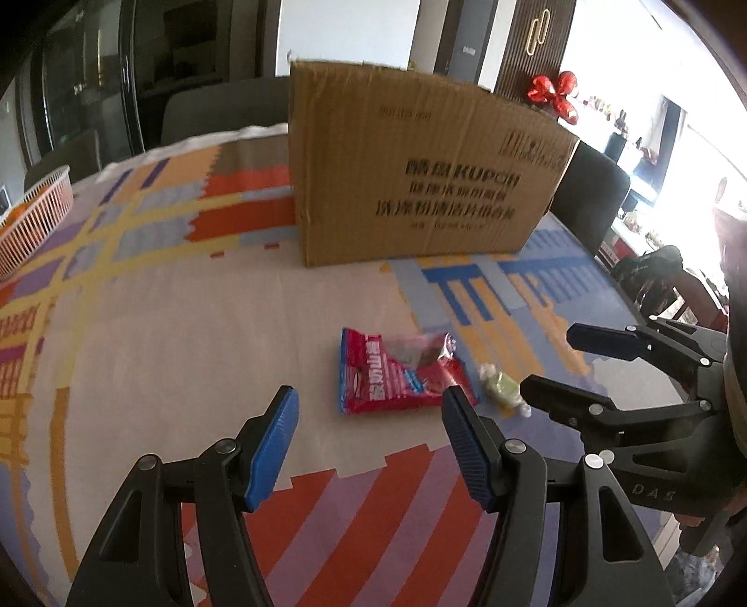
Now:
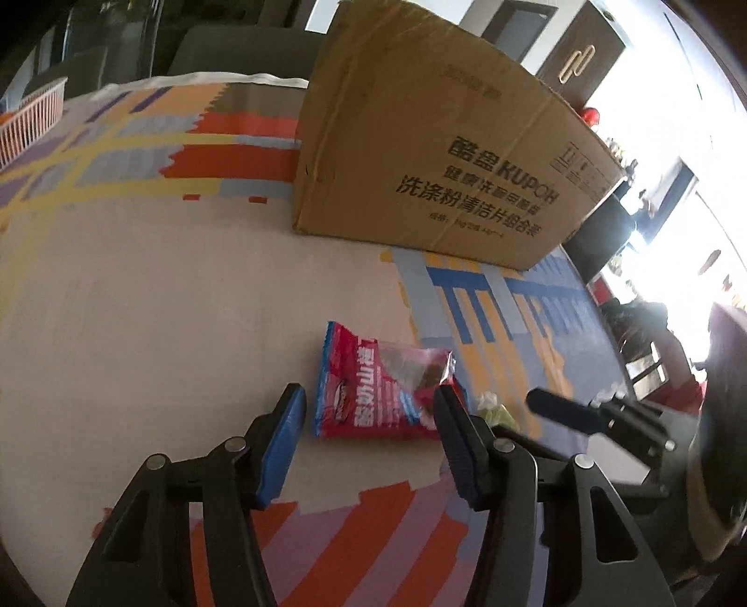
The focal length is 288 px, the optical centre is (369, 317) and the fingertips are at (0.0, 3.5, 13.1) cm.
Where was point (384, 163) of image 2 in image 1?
[358, 197]
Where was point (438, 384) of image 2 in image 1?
[437, 362]
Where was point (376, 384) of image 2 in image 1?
[383, 367]
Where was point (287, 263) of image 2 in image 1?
[303, 291]
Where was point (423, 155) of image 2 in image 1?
[387, 181]
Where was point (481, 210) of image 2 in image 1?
[453, 210]
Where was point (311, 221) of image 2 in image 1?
[316, 254]
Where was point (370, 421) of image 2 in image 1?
[382, 395]
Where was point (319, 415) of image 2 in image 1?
[343, 397]
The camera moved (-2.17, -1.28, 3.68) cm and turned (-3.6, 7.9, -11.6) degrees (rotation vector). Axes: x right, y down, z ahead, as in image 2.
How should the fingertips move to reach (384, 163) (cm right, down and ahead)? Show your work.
Match in image 1: (358, 197)
Lens distortion: large, but it mostly cancels out here
Corrected for the turn = (358, 197) rotated by (3.6, -7.9, 11.6) degrees = (345, 170)
Disparity in x = 345 - 384 = -39 px
Pixels from centre = 345 - 369 = -24 px
Depth = (focal length * move right - pixels from centre * move ahead) / disparity = (288 * (-2.17) - (-24) * 3.68) / (-39) = (-624.96 - (-88.32)) / (-39) = -536.64 / (-39) = 13.8 cm
Right of the camera: about 0.8 cm
Down from the camera: about -8.2 cm
From the fingertips = (right, down, depth) - fingertips = (0.8, -8.2, 13.8) - (0.0, 3.5, 13.1) = (0.8, -11.7, 0.7) cm
If I closed now, would that point be between the fingertips? no
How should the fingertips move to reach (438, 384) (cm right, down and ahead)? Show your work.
Match in image 1: (437, 362)
Lens distortion: small
Corrected for the turn = (437, 362) rotated by (3.6, -7.9, 11.6) degrees = (388, 351)
Disparity in x = 388 - 438 = -50 px
Pixels from centre = 388 - 369 = 19 px
Depth = (focal length * move right - pixels from centre * move ahead) / disparity = (288 * (-2.17) - 19 * 3.68) / (-50) = (-624.96 - 69.92) / (-50) = -694.88 / (-50) = 13.9 cm
Right of the camera = (x - centre x) * depth / focal length = (438 - 369) * 13.9 / 288 = 3.3 cm
Down from the camera = (y - centre y) * depth / focal length = (384 - 317) * 13.9 / 288 = 3.2 cm
From the fingertips = (right, down, depth) - fingertips = (3.3, 3.2, 13.9) - (0.0, 3.5, 13.1) = (3.3, -0.3, 0.8) cm
If I closed now, would that point be between the fingertips? maybe
